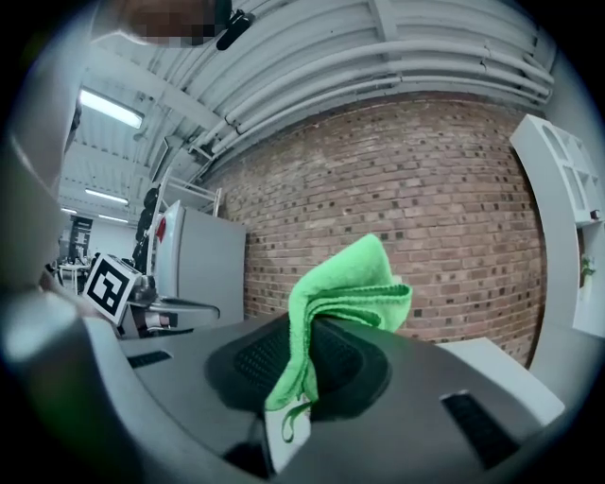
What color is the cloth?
The cloth is bright green.
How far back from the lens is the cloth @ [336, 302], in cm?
9.4 centimeters
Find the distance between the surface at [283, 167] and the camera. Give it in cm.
112.5 centimeters
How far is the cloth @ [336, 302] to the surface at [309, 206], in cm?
90.5 centimeters
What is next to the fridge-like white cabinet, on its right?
A brick wall.
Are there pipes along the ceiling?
Yes, white pipes.
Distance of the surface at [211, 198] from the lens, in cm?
135.5 centimeters
